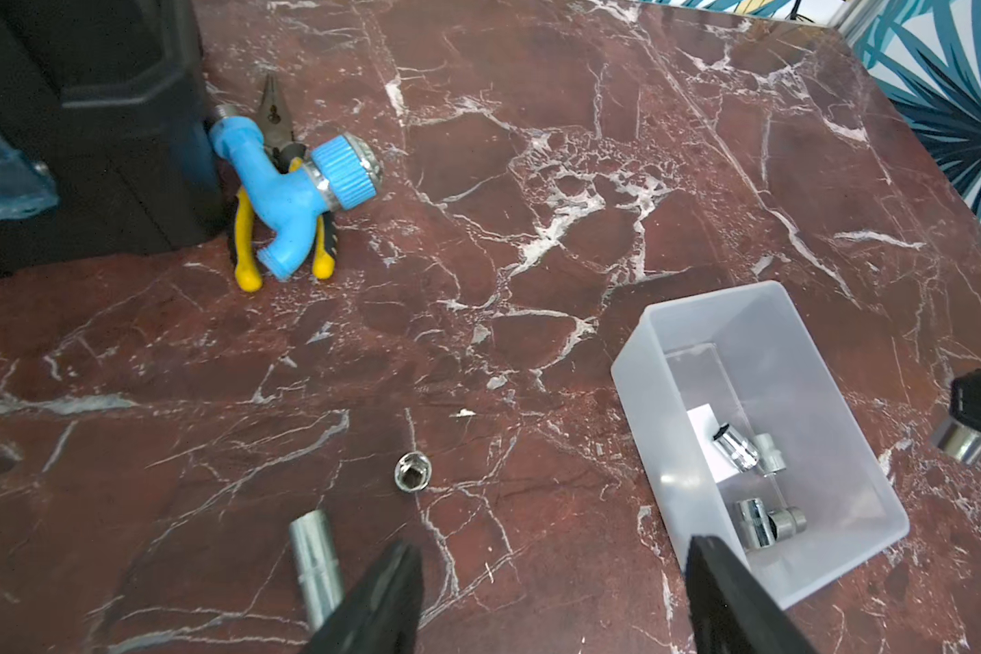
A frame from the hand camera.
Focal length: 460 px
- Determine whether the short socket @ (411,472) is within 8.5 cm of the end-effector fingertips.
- no
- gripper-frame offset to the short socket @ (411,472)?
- Go 3.0 in to the left, 4.1 in down and 4.7 in forward.
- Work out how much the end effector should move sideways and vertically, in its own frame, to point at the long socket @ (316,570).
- In the tool frame, pointing the fingers straight at the long socket @ (316,570) calls for a shift of 4.2 in to the left and 4.3 in down.
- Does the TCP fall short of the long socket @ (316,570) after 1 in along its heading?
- yes
